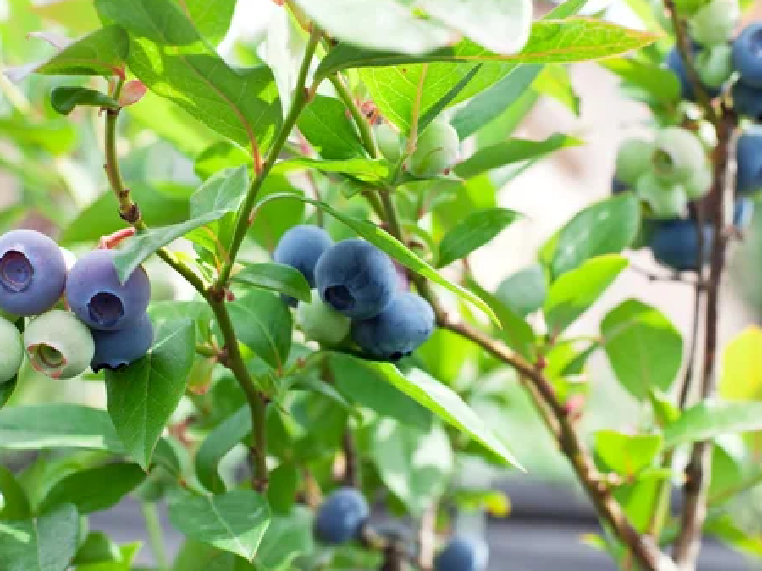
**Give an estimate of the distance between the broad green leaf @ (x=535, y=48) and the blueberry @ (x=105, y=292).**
~8.6 cm

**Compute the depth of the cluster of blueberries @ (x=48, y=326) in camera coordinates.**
~28.3 cm

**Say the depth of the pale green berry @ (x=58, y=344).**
~28.2 cm

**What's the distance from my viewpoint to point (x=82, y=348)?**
~28.3 cm

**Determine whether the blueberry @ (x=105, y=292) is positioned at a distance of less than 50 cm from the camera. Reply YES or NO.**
YES

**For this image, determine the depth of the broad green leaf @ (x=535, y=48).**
~26.6 cm

